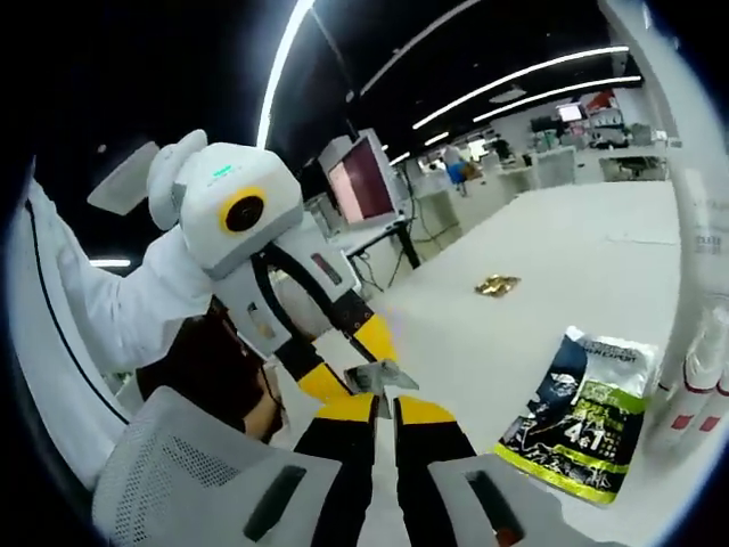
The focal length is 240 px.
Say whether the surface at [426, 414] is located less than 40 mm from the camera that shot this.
Nope.
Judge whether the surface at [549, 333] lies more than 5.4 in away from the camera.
Yep.
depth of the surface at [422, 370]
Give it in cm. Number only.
28.0
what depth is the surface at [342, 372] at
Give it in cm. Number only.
35.3
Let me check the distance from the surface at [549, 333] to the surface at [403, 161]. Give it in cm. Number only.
561.9
